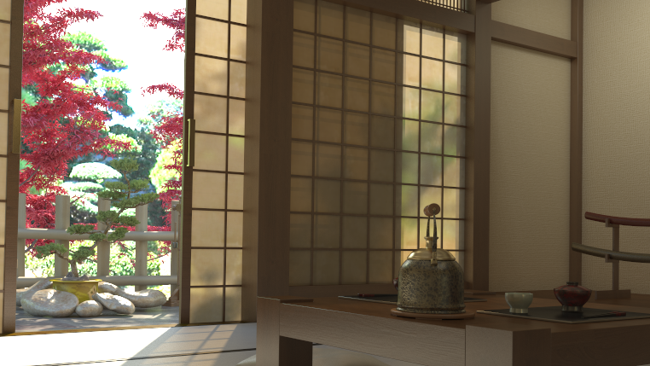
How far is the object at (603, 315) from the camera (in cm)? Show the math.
Edges: (582, 316), (624, 313)
Physical span ≈ 11.0 cm
Span in the image = sqrt((624 - 582)^2 + (316 - 313)^2) = 42 px
Focal length ≈ 760 px
Distance from the camera = focal length * physical span / span in the image = 760 * 11.0 / 42 = 199.0 cm
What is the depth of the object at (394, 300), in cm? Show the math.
Edges: (345, 299), (485, 299)
Physical span ≈ 47.4 cm
Span in the image = 485 - 345 = 140 px
Distance from the camera = focal length * physical span / span in the image = 760 * 47.4 / 140 = 257.3 cm
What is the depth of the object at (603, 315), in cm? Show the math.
Edges: (585, 316), (626, 313)
Physical span ≈ 10.8 cm
Span in the image = sqrt((626 - 585)^2 + (316 - 313)^2) = 41 px
Distance from the camera = focal length * physical span / span in the image = 760 * 10.8 / 41 = 200.2 cm
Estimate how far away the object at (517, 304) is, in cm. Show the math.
Edges: (504, 298), (532, 298)
Physical span ≈ 7.7 cm
Span in the image = 532 - 504 = 28 px
Distance from the camera = focal length * physical span / span in the image = 760 * 7.7 / 28 = 209.0 cm
